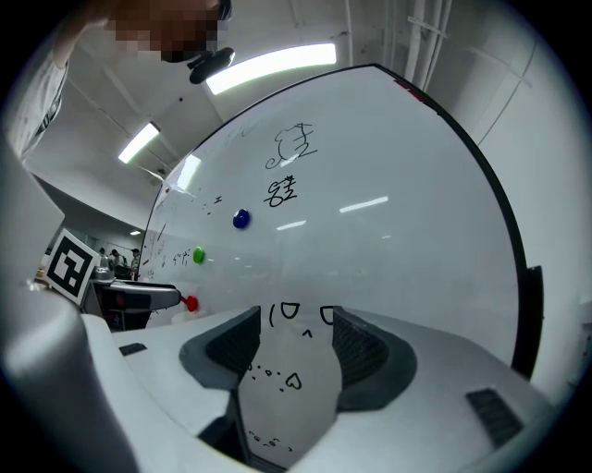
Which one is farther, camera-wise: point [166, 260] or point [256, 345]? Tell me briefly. Checking point [166, 260] against point [256, 345], the farther from the camera turns out to be point [166, 260].
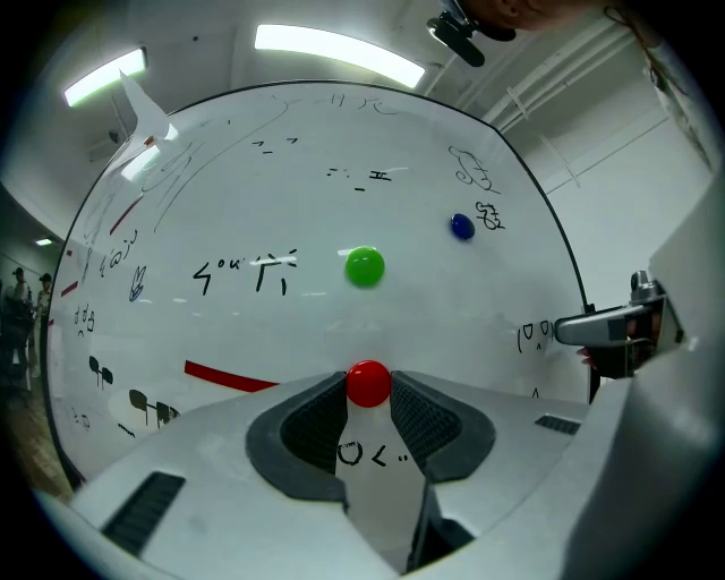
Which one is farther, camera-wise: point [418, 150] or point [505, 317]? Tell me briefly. Checking point [418, 150] against point [505, 317], the farther from the camera turns out to be point [418, 150].
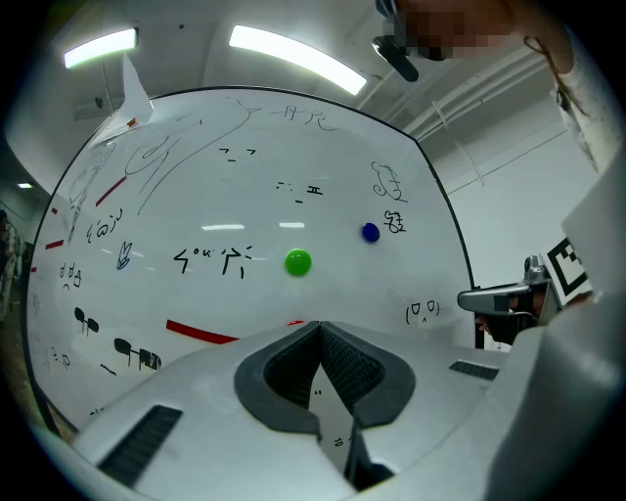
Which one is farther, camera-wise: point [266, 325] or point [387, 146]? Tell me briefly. Checking point [266, 325] against point [387, 146], the farther from the camera turns out to be point [387, 146].
